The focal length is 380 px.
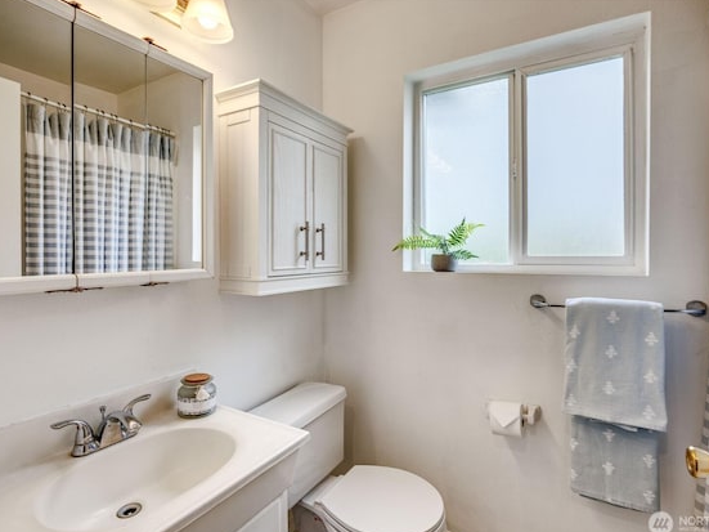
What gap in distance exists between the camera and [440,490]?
171 centimetres

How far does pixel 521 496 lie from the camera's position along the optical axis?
154 cm

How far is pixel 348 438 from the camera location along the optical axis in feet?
6.43

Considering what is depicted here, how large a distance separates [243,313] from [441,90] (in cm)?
139

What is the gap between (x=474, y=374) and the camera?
162cm

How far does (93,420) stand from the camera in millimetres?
1063

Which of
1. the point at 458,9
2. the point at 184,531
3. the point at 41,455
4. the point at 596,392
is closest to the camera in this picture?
the point at 184,531

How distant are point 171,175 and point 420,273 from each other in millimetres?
1084

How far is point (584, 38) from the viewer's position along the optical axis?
148cm

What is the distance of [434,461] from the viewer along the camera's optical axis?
172 cm

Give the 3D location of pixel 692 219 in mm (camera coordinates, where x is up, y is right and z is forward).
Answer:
(154, 1123, 1248)

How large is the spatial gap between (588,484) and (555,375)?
38 cm

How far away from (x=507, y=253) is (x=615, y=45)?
0.88 meters

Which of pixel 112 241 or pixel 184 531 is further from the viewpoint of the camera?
pixel 112 241

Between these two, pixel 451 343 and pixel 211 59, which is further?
pixel 451 343

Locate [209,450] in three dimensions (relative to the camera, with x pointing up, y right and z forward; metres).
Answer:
(-0.56, -0.44, 1.15)

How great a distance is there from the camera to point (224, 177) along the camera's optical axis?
1392 millimetres

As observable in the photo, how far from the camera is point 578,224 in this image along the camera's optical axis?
4.99 feet

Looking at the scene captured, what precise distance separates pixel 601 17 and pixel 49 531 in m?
2.17

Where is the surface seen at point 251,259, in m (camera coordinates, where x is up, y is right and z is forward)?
(0.02, -0.36, 1.33)

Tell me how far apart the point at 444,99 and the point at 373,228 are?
707 mm

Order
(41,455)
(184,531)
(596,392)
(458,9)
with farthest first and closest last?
(458,9) → (596,392) → (41,455) → (184,531)

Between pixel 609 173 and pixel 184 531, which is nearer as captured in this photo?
pixel 184 531
